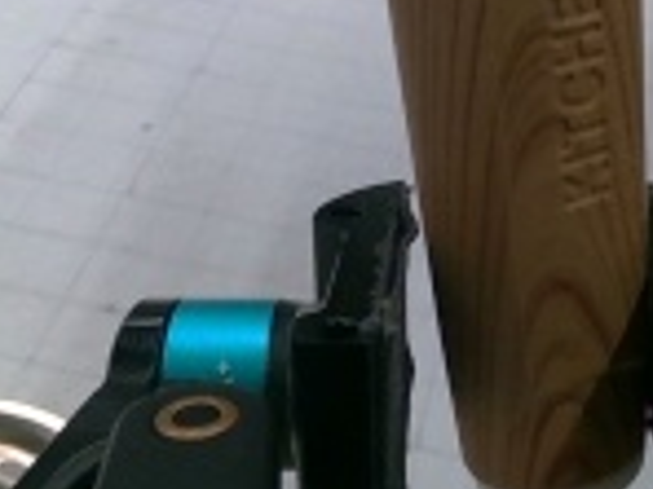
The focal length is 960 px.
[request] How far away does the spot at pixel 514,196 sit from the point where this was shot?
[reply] about 83 millimeters
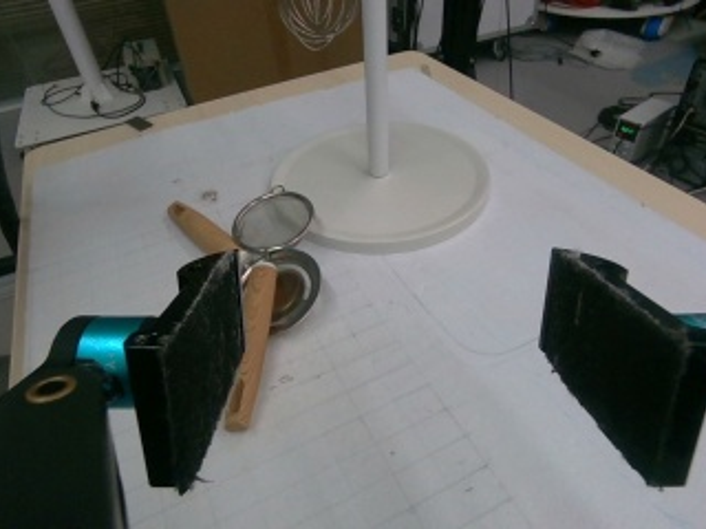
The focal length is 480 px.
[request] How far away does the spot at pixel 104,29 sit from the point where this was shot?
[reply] about 2277 millimeters
